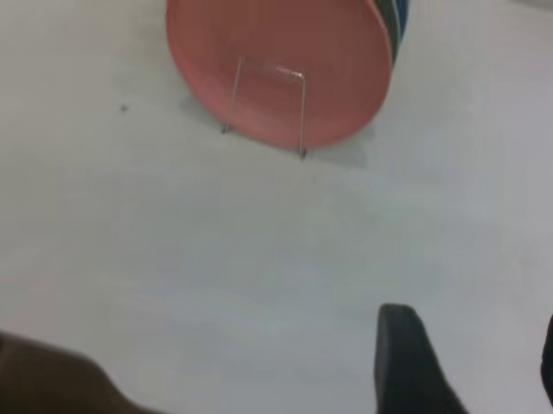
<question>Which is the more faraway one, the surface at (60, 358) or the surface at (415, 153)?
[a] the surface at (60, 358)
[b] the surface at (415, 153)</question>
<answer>b</answer>
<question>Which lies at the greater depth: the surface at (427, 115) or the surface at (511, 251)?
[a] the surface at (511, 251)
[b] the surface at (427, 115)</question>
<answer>b</answer>
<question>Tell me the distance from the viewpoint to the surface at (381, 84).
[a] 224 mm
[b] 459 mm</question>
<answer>b</answer>
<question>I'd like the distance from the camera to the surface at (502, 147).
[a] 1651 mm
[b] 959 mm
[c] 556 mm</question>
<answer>c</answer>
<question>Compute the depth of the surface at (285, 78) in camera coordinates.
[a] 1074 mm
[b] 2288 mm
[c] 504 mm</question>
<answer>c</answer>
